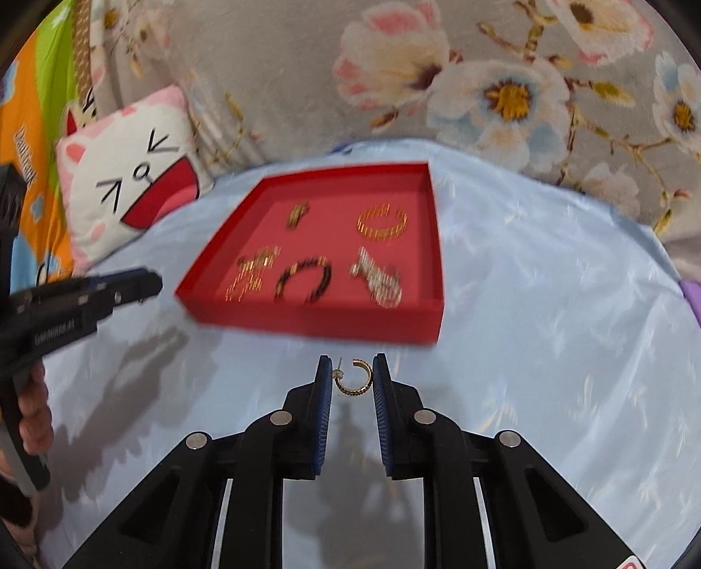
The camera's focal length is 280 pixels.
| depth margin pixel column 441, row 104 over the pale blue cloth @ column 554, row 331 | 11.6cm |
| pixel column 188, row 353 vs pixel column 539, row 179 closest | pixel column 188, row 353 |
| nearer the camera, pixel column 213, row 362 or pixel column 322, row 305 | pixel column 322, row 305 |
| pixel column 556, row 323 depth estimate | 21.5cm |
